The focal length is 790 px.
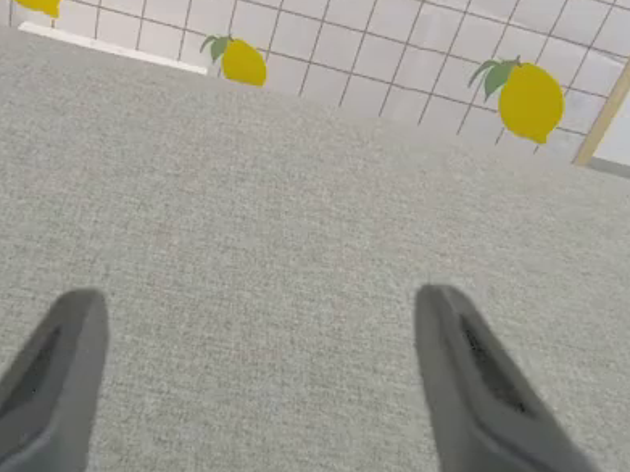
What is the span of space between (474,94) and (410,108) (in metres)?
0.067

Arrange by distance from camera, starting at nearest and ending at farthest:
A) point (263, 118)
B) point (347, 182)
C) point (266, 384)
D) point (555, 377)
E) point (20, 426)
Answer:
point (20, 426) → point (266, 384) → point (555, 377) → point (347, 182) → point (263, 118)

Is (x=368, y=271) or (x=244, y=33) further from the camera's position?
(x=244, y=33)

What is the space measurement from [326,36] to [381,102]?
0.301 ft

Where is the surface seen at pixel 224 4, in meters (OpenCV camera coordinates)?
(-0.092, -0.233, 0.794)

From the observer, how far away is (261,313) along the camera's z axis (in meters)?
0.236

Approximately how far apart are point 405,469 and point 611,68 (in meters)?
0.729

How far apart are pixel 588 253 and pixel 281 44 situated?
0.555m

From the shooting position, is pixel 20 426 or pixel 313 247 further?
pixel 313 247

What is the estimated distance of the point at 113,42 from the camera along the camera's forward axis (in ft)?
2.664

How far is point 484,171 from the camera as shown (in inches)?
14.35

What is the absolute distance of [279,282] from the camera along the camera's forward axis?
0.250 metres

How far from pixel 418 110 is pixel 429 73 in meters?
0.041

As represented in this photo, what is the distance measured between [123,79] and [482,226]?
0.164 meters

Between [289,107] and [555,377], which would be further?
[289,107]

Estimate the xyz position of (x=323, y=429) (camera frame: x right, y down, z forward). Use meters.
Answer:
(0.002, 0.050, 0.207)

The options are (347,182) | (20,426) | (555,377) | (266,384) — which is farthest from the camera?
(347,182)

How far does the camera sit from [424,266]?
11.03 inches

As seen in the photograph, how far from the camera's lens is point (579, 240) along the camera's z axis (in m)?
0.328

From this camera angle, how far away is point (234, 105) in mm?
352

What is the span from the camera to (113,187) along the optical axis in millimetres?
267

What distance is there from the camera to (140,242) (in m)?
0.248

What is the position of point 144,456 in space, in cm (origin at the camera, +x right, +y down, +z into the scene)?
(-4.1, 5.3, 18.5)
